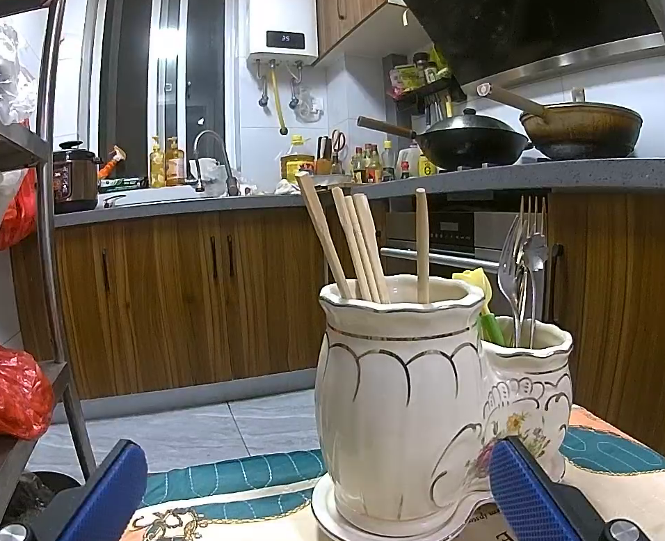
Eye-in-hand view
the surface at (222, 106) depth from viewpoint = 2.156 m.
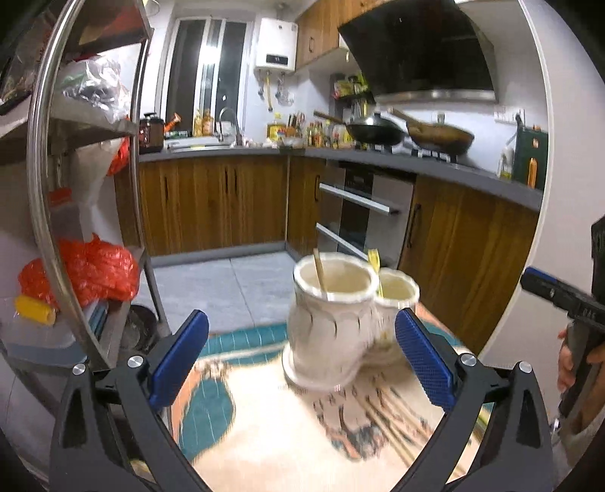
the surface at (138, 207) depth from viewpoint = 0.652 m.
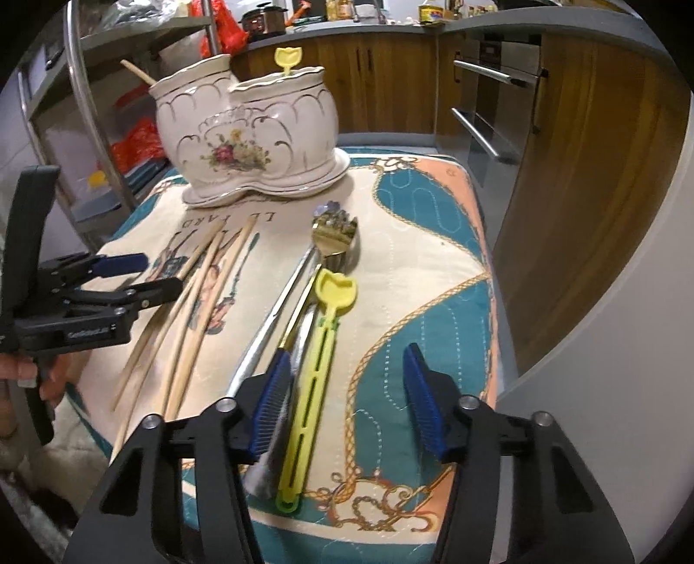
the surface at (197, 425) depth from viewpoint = 0.064 m.
